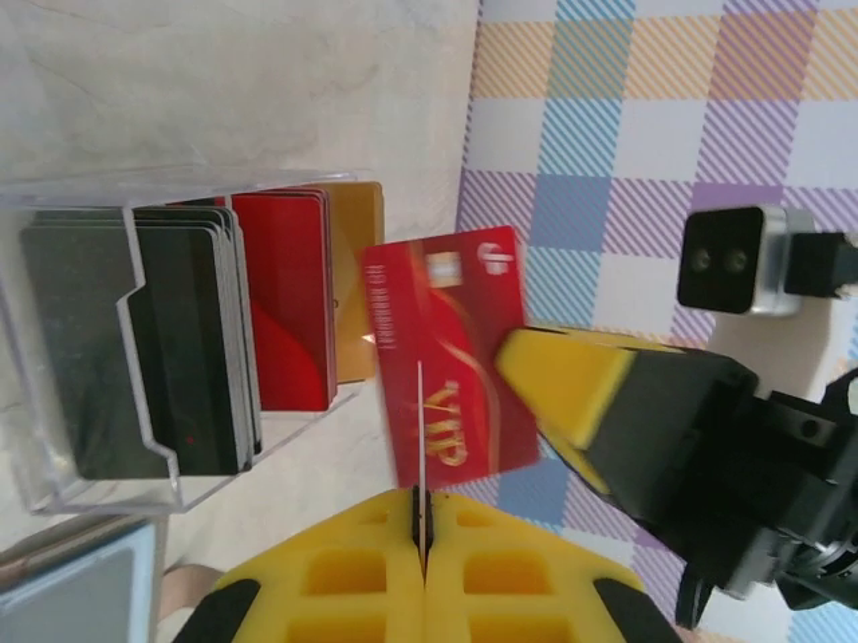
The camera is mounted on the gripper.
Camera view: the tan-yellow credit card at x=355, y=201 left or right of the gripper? left
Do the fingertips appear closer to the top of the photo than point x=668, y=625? yes
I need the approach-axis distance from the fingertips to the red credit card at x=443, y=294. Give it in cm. 9.1
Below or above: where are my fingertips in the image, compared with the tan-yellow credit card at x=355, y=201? below
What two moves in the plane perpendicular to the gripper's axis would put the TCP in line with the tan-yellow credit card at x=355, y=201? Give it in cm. left by 2.6 and up by 2.4
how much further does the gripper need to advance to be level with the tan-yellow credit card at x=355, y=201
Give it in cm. 13.9
